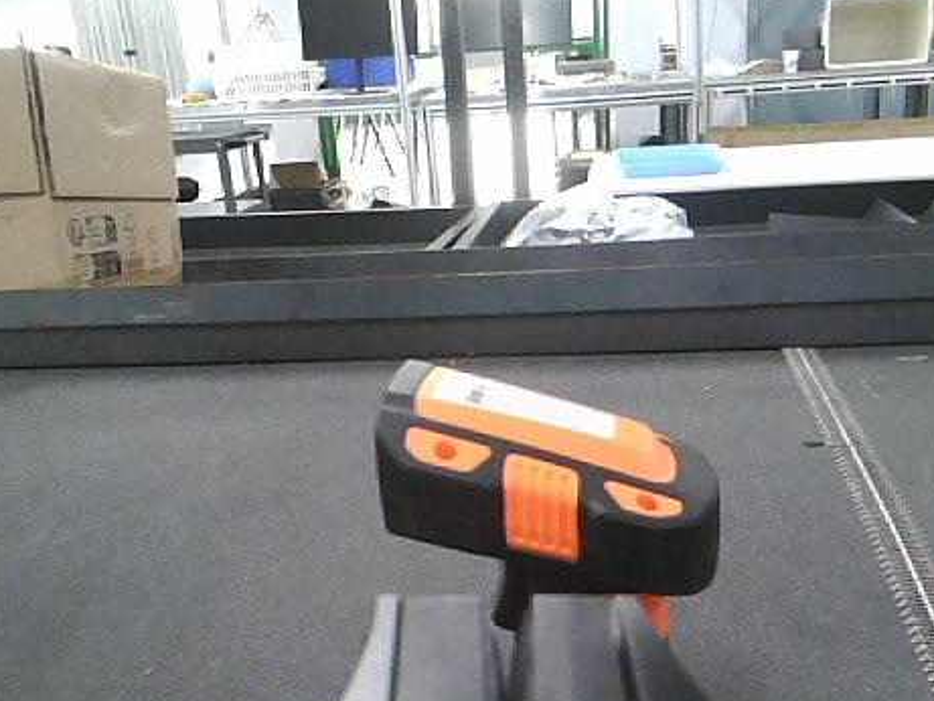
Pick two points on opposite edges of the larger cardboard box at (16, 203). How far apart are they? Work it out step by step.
Actual span ≈ 22.0 cm
Endpoints: (12, 51), (19, 288)
Span in pixels = √((19 − 12)² + (288 − 51)²) = 237 px
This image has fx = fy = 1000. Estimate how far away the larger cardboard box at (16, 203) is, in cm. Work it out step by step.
Depth = focal length × actual span / span in pixels = 1000 × 22.0 / 237 = 92.8 cm
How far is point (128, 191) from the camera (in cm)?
109.2
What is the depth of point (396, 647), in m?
0.109
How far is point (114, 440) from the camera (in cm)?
78.2
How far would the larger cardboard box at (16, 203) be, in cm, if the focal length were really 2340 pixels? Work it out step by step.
Depth = focal length × actual span / span in pixels = 2340 × 22.0 / 237 = 217.2 cm
